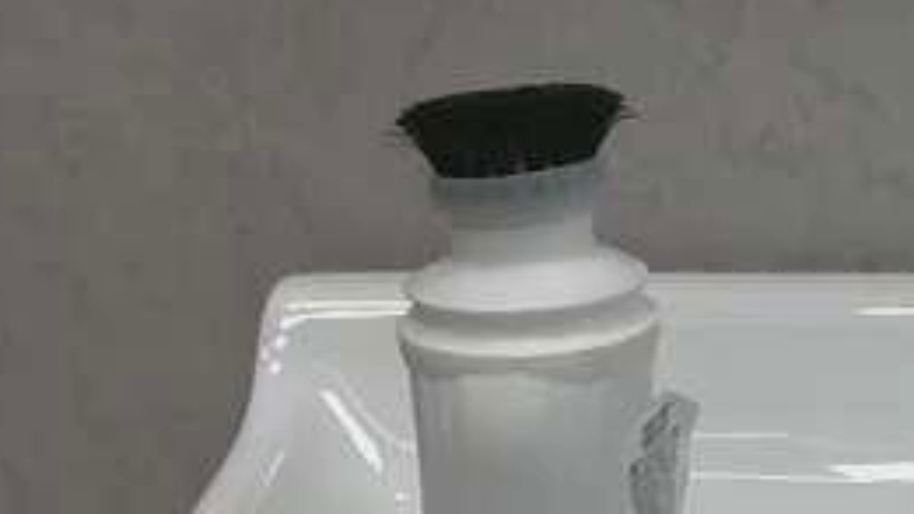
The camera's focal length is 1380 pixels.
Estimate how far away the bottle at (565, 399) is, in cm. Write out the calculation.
Physical size ≈ 3.6 cm
Edges: (413, 413), (657, 391)
Size in the image = √((657 − 413)² + (413 − 391)²) = 245 px
Depth = focal length × physical size ÷ size in the image = 1380 × 3.6 ÷ 245 = 20.3 cm
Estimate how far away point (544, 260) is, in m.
0.196
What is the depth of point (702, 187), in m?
0.398
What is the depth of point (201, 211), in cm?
41.6
